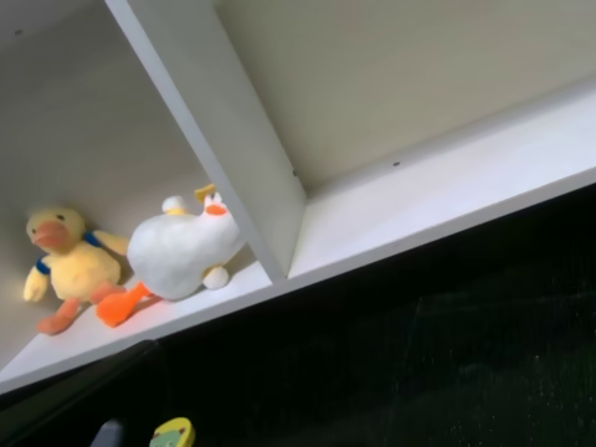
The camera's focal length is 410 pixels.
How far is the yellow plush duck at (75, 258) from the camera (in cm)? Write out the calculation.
Actual span ≈ 11.6 cm
Opposite edges: (73, 319), (77, 212)
Apparent span = √((77 - 73)² + (319 - 212)²) = 107 px
Distance from the camera = focal length × actual span / apparent span = 410 × 11.6 / 107 = 44.4 cm
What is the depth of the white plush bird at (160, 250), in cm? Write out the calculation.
Actual span ≈ 7.5 cm
Opposite edges: (149, 218), (178, 299)
Apparent span = √((178 - 149)² + (299 - 218)²) = 86 px
Distance from the camera = focal length × actual span / apparent span = 410 × 7.5 / 86 = 35.8 cm
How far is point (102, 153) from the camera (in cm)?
43.5
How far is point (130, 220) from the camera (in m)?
0.468
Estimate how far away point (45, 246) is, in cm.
41.9
